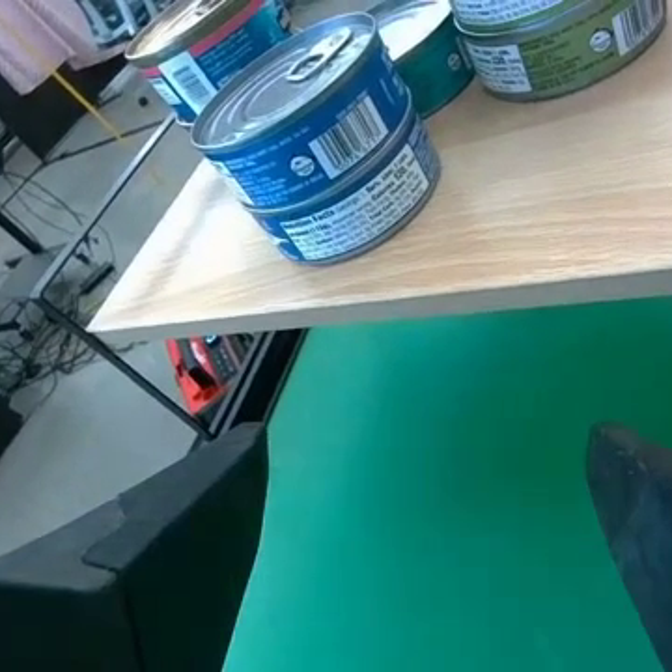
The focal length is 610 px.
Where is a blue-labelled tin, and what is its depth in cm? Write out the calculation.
Position in the image: (316, 135)
Opposite edges: (226, 176), (386, 53)
Span in pixels = √((386 − 226)² + (176 − 53)²) = 202 px
True span ≈ 7.5 cm
Depth = focal length × true span ÷ span in pixels = 610 × 7.5 ÷ 202 = 22.6 cm
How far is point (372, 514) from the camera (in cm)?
34.6
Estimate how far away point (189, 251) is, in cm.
32.8
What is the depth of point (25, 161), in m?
4.321
